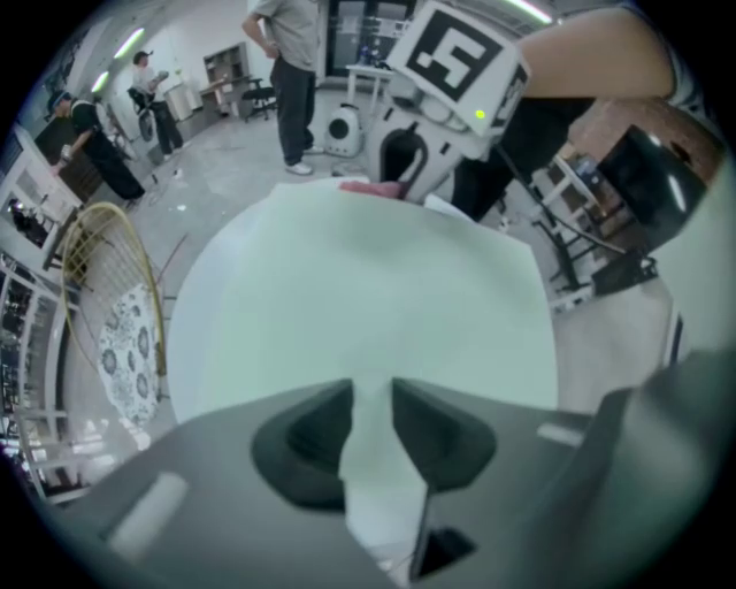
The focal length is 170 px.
camera range to the board at x=369, y=298	13.4 cm.
lens-to-spot at x=283, y=182 distance	113.6 cm.
additional distance the spot at x=242, y=178 beyond the spot at x=370, y=422	100.8 cm.
camera range to the spot at x=478, y=296	14.4 cm.
depth at the spot at x=490, y=313	14.0 cm.
the spot at x=399, y=166 distance from lens	17.3 cm.
